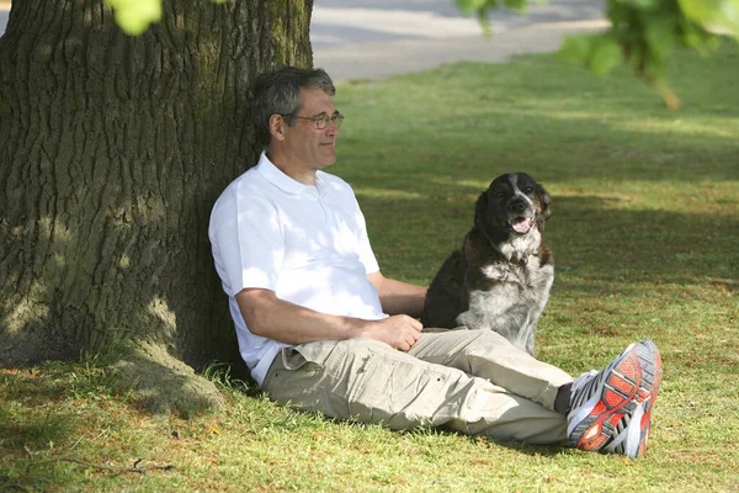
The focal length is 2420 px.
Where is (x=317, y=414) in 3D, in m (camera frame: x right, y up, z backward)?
(-0.23, -0.74, -10.64)

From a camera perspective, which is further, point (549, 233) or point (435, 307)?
point (549, 233)

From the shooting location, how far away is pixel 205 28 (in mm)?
11172

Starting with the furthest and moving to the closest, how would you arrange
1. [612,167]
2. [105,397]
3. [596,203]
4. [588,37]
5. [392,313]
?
[612,167], [596,203], [392,313], [105,397], [588,37]

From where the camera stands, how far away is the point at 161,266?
36.3 ft

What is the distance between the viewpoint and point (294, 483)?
30.1 feet

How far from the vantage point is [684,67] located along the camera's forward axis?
52.1 metres

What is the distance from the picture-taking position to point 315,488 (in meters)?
9.11

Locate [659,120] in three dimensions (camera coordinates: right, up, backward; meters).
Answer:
(4.89, 2.13, -40.78)

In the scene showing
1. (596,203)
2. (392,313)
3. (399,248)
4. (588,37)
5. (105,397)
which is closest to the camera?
(588,37)

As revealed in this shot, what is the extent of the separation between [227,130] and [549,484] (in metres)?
2.86

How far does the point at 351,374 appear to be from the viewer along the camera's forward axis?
1041cm

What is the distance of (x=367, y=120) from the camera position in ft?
133

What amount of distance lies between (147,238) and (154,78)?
0.73 m

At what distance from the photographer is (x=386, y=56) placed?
51719 millimetres

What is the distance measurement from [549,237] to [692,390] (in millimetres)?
10260

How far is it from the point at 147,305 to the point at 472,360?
4.92 feet

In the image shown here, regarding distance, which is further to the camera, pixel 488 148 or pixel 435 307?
pixel 488 148

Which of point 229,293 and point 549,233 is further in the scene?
point 549,233

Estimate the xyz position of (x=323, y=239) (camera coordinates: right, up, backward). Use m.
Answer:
(-0.22, 0.03, -11.33)

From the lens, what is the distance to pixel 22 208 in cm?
1084

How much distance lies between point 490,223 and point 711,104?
3113cm

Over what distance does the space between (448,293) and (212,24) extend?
2.55 m
